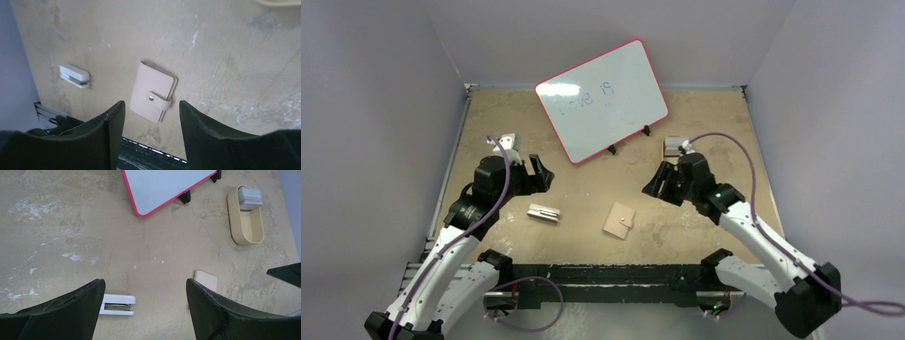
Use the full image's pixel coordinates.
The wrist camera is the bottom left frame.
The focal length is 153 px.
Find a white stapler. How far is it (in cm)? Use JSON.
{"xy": [118, 305], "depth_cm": 29.7}
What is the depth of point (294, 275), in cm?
28.1
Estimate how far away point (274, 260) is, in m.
0.55
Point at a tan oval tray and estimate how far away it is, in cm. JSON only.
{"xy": [248, 230], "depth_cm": 51.4}
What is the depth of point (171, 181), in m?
0.36
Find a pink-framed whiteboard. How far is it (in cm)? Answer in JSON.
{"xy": [167, 184], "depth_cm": 35.7}
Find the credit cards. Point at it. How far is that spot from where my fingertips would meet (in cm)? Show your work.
Where the fingertips would meet: pixel (144, 282), depth ≈ 14.8 cm
Credit cards: pixel (250, 196), depth ≈ 45.7 cm
Ahead = object depth - fingertip depth = 45.7 - 14.8 = 30.9 cm
Right of the fingertips ≈ 30.3 cm
Down from the fingertips ≈ -20.6 cm
Distance = √(ahead² + right² + down²) = √(30.9² + 30.3² + (-20.6)²) = 47.9 cm
